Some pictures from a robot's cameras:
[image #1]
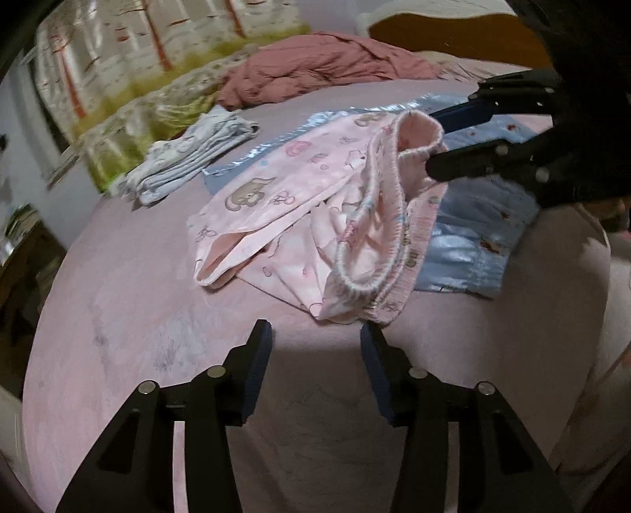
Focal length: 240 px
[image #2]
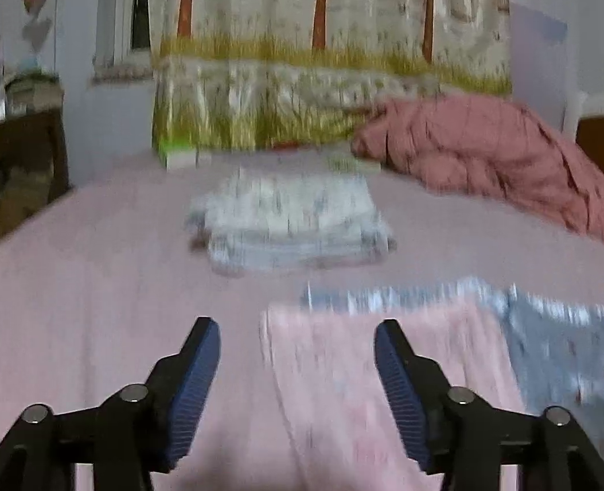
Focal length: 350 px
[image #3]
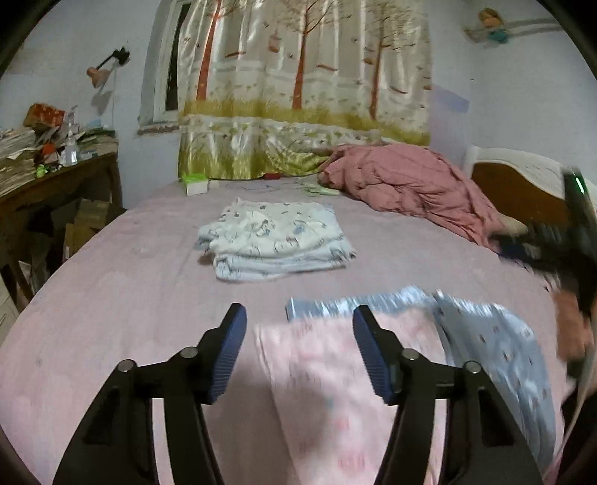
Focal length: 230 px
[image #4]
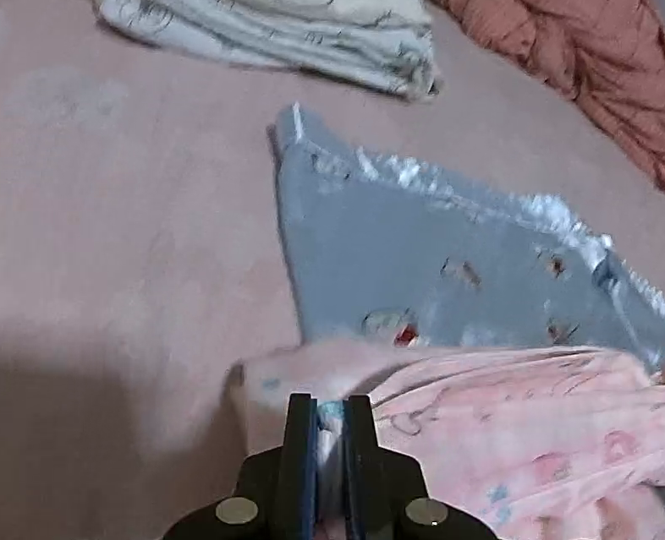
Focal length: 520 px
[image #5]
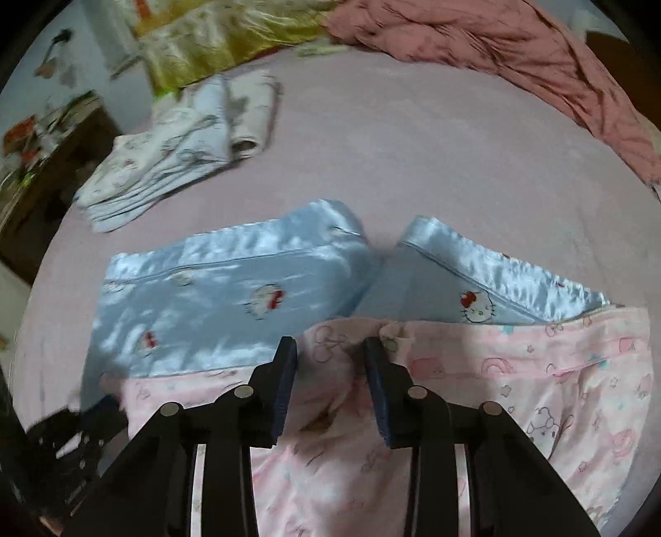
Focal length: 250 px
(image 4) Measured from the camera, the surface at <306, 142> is 29.1 cm away.
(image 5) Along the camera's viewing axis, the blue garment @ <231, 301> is 18.5 cm out.
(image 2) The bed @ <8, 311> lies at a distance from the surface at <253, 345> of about 34.2 cm.
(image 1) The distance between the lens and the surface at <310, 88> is 83.9 cm.
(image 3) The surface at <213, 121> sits 91.7 cm from the camera.
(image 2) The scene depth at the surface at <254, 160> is 112.2 cm.
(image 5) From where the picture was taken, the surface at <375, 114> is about 28.9 cm away.
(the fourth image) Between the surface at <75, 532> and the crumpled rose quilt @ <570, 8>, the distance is 108.0 cm.
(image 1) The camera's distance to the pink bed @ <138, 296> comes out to 20.7 cm.
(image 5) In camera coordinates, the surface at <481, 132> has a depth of 24.5 cm.
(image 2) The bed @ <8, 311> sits 34.6 cm from the camera.
